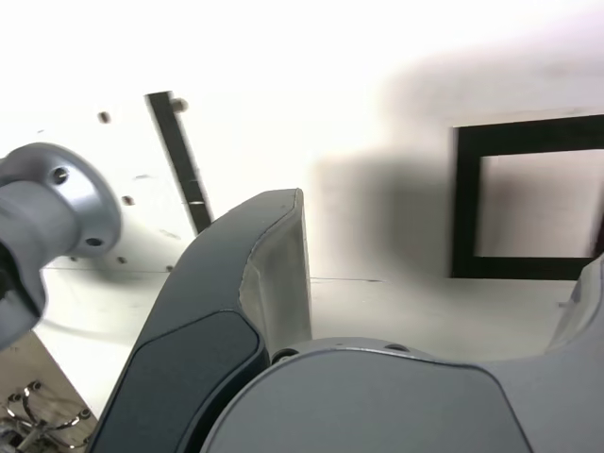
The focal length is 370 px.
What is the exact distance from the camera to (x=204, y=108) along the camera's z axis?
0.238m

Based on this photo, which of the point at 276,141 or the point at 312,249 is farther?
the point at 312,249

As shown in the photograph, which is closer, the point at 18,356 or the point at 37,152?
the point at 37,152

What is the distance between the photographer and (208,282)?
0.081 meters

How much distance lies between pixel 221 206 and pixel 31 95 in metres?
0.161

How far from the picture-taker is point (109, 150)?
27.5 cm

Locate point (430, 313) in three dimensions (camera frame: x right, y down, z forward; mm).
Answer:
(99, 66, 277)

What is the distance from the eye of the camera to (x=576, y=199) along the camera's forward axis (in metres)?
0.208

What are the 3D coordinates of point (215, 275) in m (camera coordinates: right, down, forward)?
(-0.019, 0.011, 0.083)

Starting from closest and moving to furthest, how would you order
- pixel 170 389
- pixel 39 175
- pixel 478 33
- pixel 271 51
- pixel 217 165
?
pixel 170 389, pixel 478 33, pixel 271 51, pixel 217 165, pixel 39 175

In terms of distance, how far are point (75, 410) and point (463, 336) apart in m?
2.694

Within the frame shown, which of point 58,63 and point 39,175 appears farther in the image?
point 39,175

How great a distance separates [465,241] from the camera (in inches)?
9.40

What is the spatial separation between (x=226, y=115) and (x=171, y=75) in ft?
0.138

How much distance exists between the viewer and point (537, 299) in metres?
0.247

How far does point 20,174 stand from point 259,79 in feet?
0.674

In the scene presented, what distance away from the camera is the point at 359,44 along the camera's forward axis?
0.643 feet

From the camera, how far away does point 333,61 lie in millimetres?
203

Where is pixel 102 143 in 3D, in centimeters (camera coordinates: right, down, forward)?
(-14.7, -6.2, 27.4)

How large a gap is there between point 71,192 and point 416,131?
0.256 m

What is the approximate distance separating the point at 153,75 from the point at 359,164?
0.471 feet

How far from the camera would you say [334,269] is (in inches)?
10.97

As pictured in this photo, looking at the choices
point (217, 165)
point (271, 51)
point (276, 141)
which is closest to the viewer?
point (271, 51)
